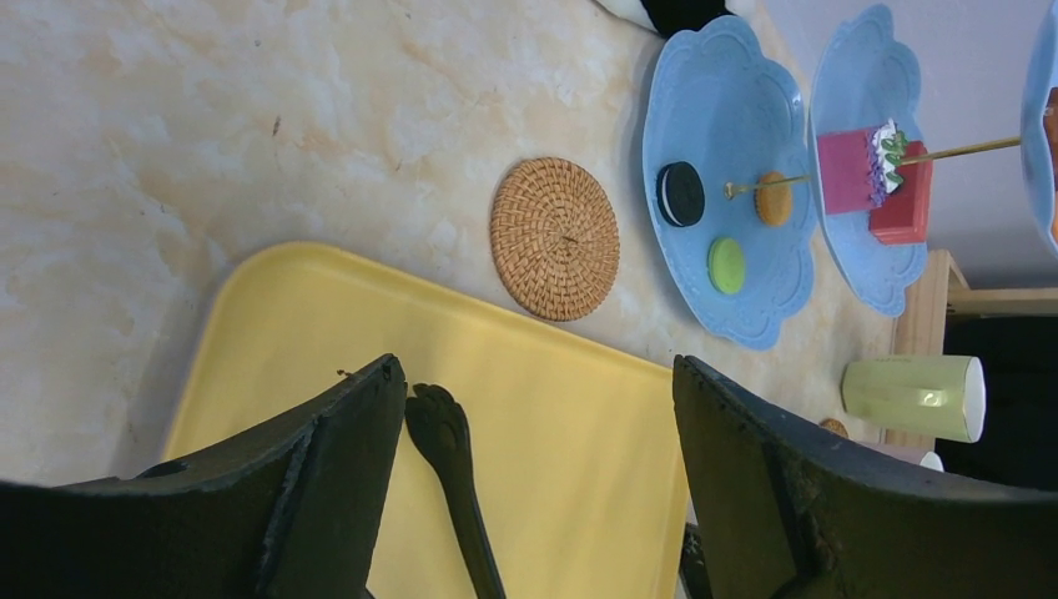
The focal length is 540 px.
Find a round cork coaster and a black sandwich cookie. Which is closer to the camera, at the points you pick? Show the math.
Round cork coaster: pixel (553, 224), depth ≈ 31.6 cm
Black sandwich cookie: pixel (681, 194), depth ≈ 38.2 cm
Comparison: 31.6 < 38.2
Closer: round cork coaster
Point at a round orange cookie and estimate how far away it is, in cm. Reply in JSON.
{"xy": [772, 199], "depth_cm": 46.9}
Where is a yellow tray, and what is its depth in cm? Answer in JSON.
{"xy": [567, 402], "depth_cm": 31.5}
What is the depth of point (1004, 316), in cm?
72.8
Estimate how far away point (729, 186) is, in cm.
44.1
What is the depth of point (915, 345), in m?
0.681
